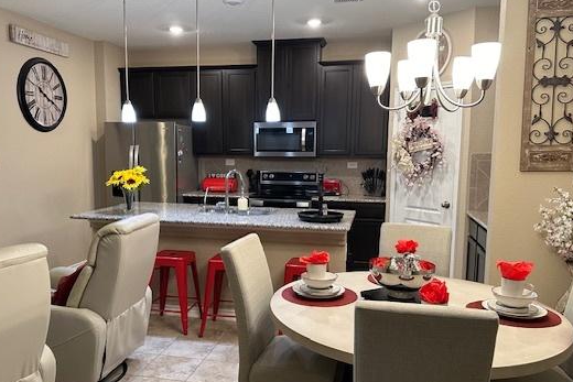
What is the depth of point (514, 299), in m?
1.902
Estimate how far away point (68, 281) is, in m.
2.635
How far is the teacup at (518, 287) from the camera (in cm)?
191.9
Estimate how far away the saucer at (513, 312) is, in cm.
189.2
